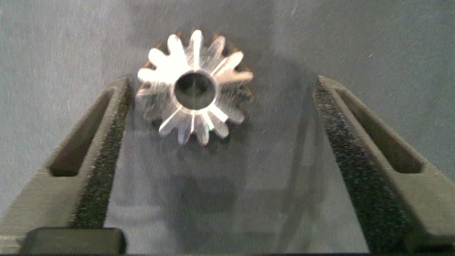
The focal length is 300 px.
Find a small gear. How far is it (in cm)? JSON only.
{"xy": [182, 106], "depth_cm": 11.6}
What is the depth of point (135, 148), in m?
0.14
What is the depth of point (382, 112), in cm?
13.5
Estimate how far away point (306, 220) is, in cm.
15.3
